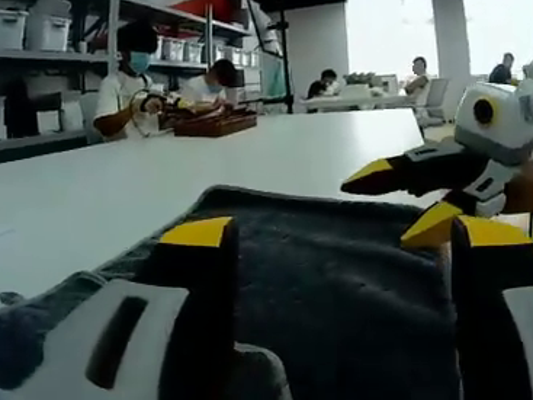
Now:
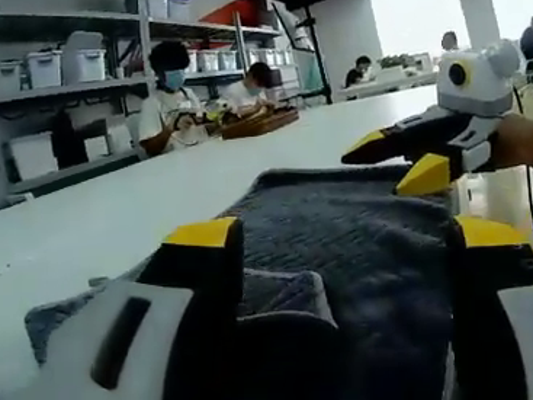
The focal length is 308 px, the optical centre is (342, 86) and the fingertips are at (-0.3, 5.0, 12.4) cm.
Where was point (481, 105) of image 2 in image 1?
[506, 151]
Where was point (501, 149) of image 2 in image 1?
[512, 196]
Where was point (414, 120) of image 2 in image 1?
[426, 151]
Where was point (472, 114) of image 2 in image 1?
[491, 157]
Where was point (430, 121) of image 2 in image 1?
[443, 156]
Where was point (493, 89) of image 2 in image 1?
[520, 134]
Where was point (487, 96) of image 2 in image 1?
[512, 142]
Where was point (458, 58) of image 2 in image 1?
[485, 94]
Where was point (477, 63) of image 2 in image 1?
[506, 102]
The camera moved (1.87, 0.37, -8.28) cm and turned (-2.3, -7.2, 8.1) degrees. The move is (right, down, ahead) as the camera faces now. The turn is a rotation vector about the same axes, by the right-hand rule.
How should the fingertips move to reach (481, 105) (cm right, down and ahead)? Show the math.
In image 1: (506, 151)
Lens distortion: large, but it mostly cancels out here
Without the rotation = (506, 151) rotated by (2.3, 7.2, -8.1) degrees = (566, 115)
Shift in x = 566 − 481 = 85 px
Pixels from centre = 566 − 342 = 224 px
Depth = (focal length × move right − pixels from centre × move ahead) / shift = (308 × 1.87 − 224 × (-8.28)) / 85 = (575.96 − (-1854.72)) / 85 = 2430.68 / 85 = 28.6 cm
Right of the camera ≈ 14.0 cm
Down from the camera ≈ 1.9 cm
From the fingertips = (right, down, depth) − fingertips = (14.0, 1.9, 28.6) − (-0.3, 5.0, 12.4) = (14.3, -3.1, 16.2) cm
Between the fingers? no
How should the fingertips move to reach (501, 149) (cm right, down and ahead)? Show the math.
In image 1: (512, 196)
Lens distortion: too large to triangulate
Depth by eye ≈ 30.0 cm
Right of the camera ≈ 17.5 cm
Down from the camera ≈ 6.8 cm
From the fingertips = (right, down, depth) − fingertips = (17.5, 6.8, 30.0) − (-0.3, 5.0, 12.4) = (17.8, 1.8, 17.6) cm
Between the fingers? no
